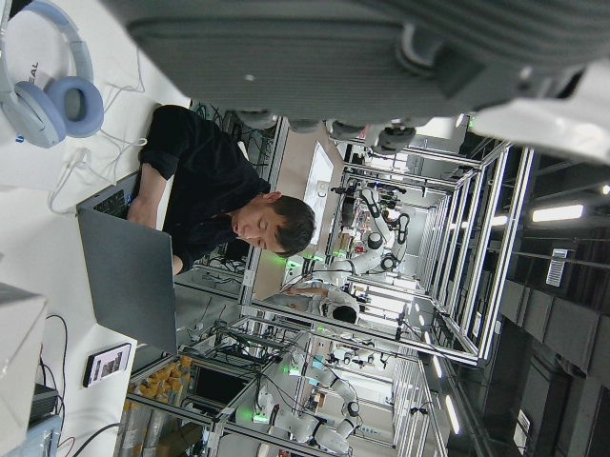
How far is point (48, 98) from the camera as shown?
2.193 ft

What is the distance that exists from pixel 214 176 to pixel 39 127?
0.570m

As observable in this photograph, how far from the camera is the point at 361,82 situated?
0.311 ft

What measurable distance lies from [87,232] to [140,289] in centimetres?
16.0

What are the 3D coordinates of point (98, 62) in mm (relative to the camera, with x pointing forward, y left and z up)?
(839, 396, 314)

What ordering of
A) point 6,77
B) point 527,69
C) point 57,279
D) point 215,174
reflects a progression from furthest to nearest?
point 215,174
point 57,279
point 6,77
point 527,69

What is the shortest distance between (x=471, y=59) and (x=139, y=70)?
100.3 cm

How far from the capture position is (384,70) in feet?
0.295

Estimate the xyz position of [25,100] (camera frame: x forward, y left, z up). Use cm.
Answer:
(64.7, 41.4, 18.6)

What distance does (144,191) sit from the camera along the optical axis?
1003 millimetres

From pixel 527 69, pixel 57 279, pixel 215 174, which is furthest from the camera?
pixel 215 174

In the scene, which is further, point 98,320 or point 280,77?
point 98,320

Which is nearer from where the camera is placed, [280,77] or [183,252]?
[280,77]

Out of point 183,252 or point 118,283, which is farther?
point 183,252

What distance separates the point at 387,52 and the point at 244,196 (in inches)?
48.61

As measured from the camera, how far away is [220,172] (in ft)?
3.976

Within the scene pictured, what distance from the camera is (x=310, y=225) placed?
118.6 centimetres

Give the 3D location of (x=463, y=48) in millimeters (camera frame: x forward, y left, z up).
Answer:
(74, -26, 30)

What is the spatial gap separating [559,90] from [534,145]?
0.026 meters

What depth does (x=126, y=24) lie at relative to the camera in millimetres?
86

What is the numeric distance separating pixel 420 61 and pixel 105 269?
966 mm

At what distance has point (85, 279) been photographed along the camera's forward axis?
0.948 meters

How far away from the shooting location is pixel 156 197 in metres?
1.014
